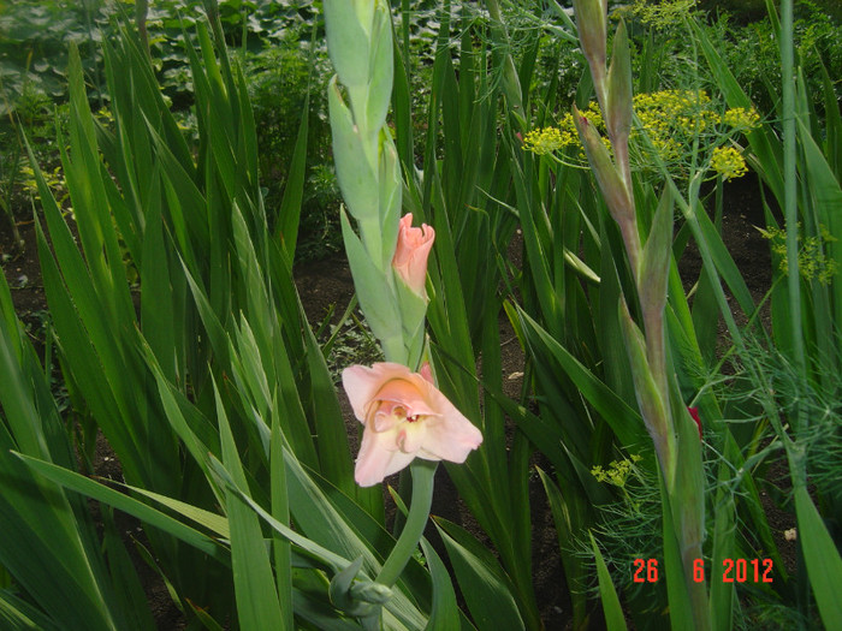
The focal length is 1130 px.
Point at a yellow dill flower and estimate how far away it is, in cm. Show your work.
Position in the image: (806, 254)
Endpoints: (758, 228), (837, 271)
Size in the image = √((837 - 758)² + (271 - 228)²) = 90 px
Real size ≈ 8.1 cm
Distance from the camera = focal length × real size / size in the image = 1130 × 8.1 / 90 = 101.7 cm
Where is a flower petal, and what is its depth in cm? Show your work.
Position in the image: (450, 433)
Endpoints: (434, 392), (462, 462)
Size in the image = √((462 - 434)² + (462 - 392)²) = 75 px
Real size ≈ 4.4 cm
Distance from the camera = focal length × real size / size in the image = 1130 × 4.4 / 75 = 66.3 cm
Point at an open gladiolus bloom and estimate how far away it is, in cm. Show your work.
Position in the image: (403, 421)
Endpoints: (342, 384), (467, 457)
Size in the image = √((467 - 342)² + (457 - 384)²) = 145 px
Real size ≈ 8.5 cm
Distance from the camera = focal length × real size / size in the image = 1130 × 8.5 / 145 = 66.2 cm
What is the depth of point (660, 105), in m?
1.045
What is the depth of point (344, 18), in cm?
63.0
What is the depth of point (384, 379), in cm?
66.6
